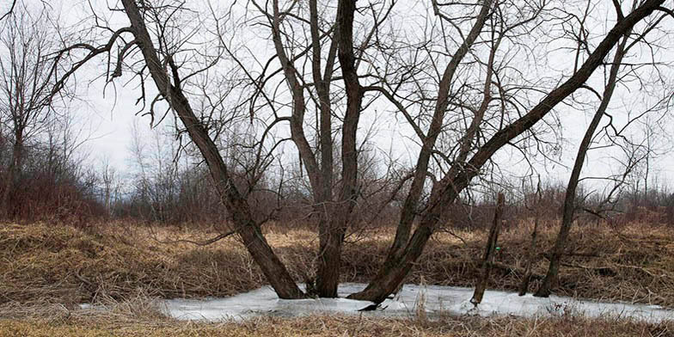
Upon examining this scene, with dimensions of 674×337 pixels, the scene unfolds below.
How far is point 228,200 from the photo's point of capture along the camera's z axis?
7.93m

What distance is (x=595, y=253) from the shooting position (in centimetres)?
1148

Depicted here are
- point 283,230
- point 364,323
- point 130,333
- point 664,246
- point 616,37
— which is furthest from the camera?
point 283,230

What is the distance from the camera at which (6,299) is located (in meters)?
8.04

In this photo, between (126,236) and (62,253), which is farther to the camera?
(126,236)

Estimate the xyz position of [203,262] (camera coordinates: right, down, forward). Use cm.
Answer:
(-253, 178, 1079)

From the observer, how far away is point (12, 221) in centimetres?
1163

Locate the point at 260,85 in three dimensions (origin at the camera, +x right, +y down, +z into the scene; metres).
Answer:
(-1.09, -1.17, 8.05)

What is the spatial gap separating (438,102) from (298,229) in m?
6.64

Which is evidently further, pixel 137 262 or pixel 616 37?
pixel 137 262

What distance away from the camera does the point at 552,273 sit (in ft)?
30.5

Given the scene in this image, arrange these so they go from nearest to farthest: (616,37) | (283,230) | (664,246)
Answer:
(616,37)
(664,246)
(283,230)

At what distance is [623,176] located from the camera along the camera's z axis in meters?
8.59

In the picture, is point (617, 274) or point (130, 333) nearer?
point (130, 333)

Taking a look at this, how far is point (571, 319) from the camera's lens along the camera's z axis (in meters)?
6.79

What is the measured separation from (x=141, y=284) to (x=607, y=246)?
906 cm

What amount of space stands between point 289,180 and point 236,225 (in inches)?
40.3

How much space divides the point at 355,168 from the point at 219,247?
195 inches

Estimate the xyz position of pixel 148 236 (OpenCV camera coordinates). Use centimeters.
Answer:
(-424, 154, 1280)

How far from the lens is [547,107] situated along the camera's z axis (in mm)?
7469

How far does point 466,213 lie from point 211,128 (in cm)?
372

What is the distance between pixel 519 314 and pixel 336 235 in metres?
2.78

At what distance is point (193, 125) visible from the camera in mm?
7934
